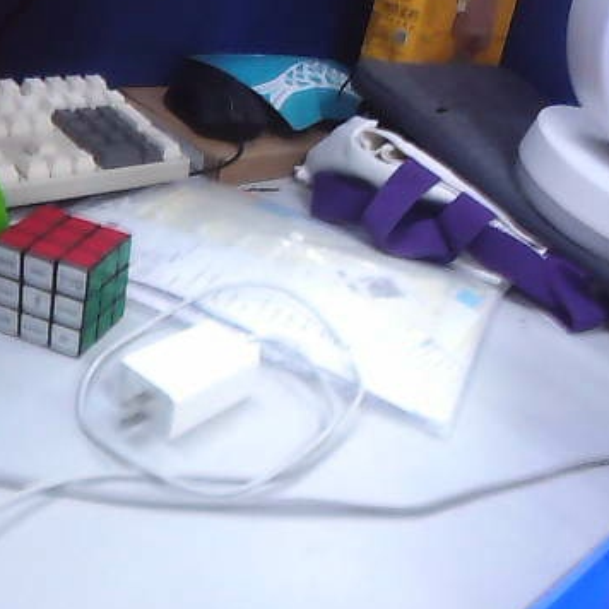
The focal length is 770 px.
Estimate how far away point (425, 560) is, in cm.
37.2
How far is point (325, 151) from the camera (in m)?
0.703
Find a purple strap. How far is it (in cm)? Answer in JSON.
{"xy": [411, 228], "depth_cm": 63.0}
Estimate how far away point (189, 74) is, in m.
0.758
